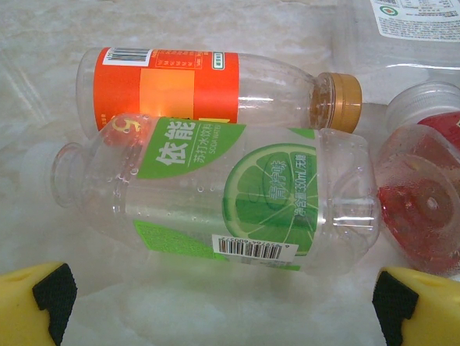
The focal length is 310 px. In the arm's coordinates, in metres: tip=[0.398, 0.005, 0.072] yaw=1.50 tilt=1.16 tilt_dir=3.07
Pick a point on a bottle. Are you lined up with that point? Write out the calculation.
Bottle: at (274, 197)
Going straight down, the gripper lands at: (222, 327)
Offset right in the image: about 0.020 m
Offset up in the image: about 0.032 m
Image right, in the arm's axes = (cos(yaw), sin(yaw)) = (cos(1.50), sin(1.50)) = (0.071, 0.997)
Image up, in the arm's axes = (-sin(yaw), cos(yaw)) = (-0.997, 0.071)
Move = offset right * image right + offset up * image up = 0.020 * (0.071, 0.997) + 0.032 * (-0.997, 0.071) = (-0.030, 0.022) m
Goal = tip + move = (0.398, 0.005) + (-0.030, 0.022) = (0.368, 0.027) m
Length of the move = sqrt((-0.030)^2 + 0.022^2) = 0.037 m
Lined up (within 0.02 m)? 0.037 >= 0.02, so no
